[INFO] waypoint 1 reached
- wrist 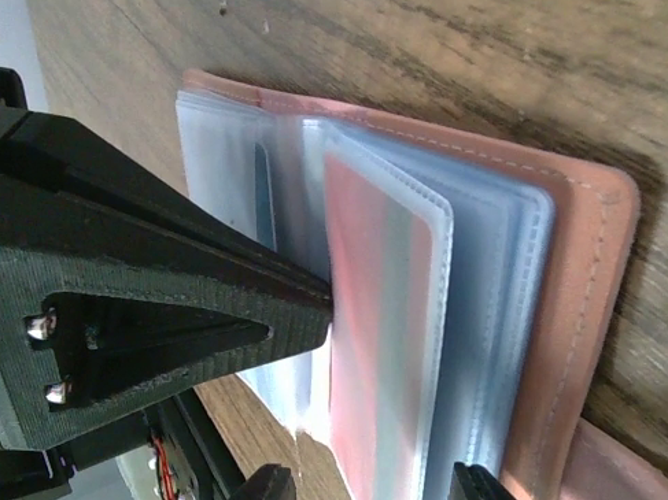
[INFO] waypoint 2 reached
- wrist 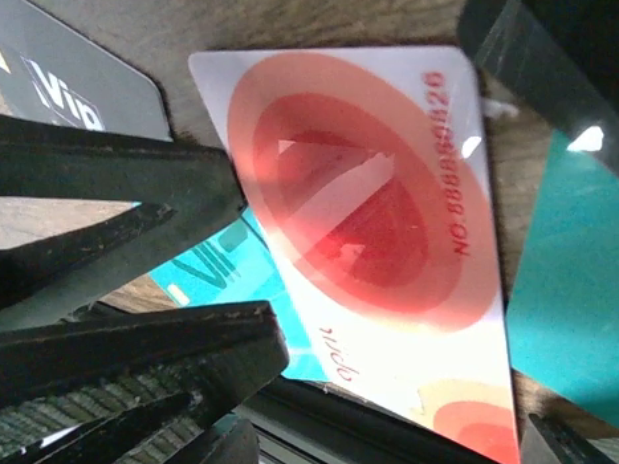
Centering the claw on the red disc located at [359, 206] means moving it 0.006 m left and 0.043 m up.
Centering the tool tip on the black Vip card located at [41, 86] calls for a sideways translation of 0.094 m left.
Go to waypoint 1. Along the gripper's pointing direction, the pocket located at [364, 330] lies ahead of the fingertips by 0.030 m.
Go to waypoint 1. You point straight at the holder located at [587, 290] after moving 0.031 m right and 0.040 m up.
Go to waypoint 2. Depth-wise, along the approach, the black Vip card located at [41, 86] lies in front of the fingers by 0.071 m.
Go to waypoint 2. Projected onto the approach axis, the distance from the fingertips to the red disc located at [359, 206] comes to 0.009 m.
